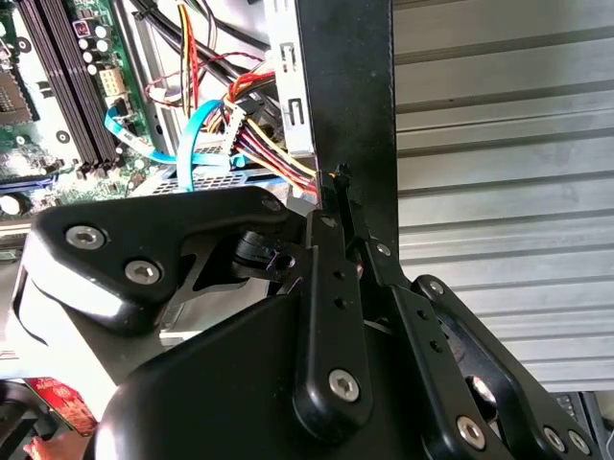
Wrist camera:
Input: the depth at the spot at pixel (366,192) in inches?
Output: 6.9 in.
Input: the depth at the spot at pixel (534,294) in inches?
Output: 16.2 in.
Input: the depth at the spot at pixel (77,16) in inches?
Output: 11.2 in.
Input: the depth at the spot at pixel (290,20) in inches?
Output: 5.8 in.
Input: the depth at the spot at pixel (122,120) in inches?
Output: 12.6 in.
